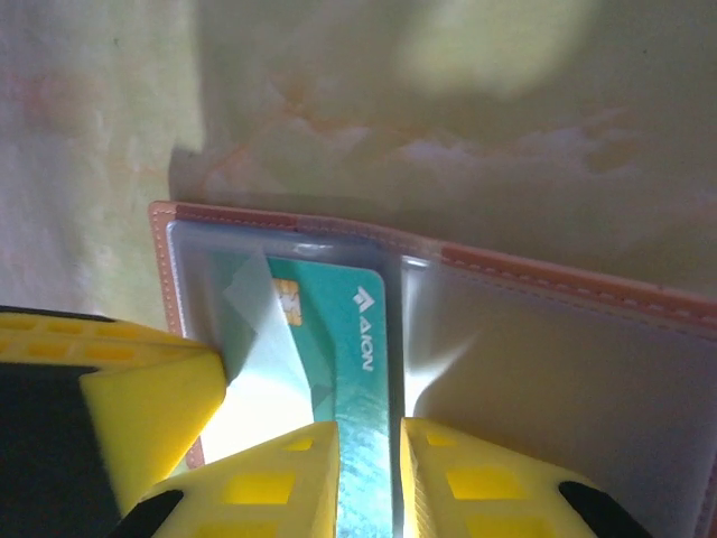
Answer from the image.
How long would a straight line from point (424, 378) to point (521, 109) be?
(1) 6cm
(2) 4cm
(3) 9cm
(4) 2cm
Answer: 1
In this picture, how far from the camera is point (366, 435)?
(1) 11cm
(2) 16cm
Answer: 1
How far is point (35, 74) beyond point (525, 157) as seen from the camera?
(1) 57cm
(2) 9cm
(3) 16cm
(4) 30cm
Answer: 2
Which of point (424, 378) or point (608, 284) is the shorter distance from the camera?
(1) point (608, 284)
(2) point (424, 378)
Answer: 1
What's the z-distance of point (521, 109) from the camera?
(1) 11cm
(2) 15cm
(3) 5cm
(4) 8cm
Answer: 4
